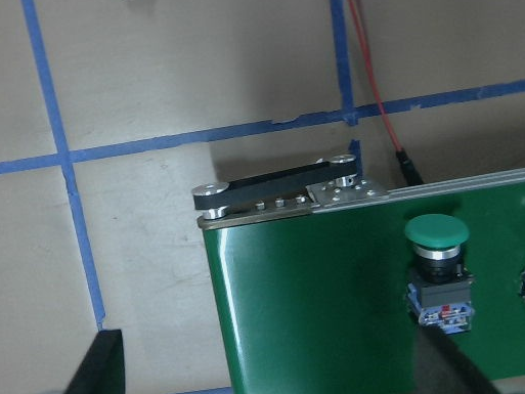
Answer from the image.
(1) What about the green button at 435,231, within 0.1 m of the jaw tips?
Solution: No
